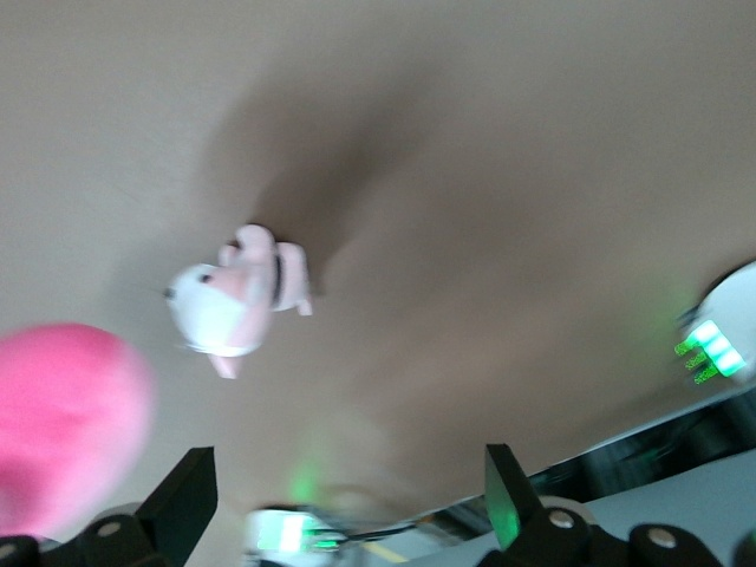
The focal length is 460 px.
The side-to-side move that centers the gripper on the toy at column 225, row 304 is 15.5 cm left.
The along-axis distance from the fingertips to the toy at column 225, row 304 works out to 33.6 cm.
